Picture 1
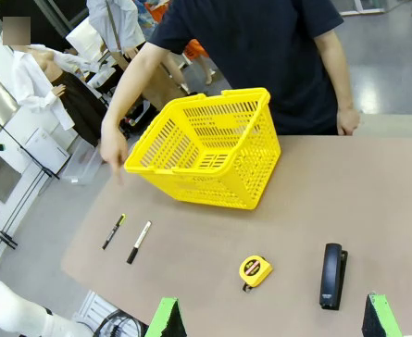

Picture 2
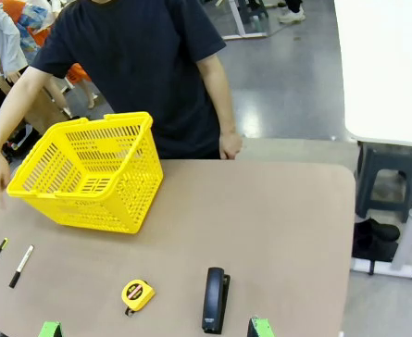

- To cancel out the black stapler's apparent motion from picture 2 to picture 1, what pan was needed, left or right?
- right
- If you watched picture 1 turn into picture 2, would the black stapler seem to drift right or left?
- left
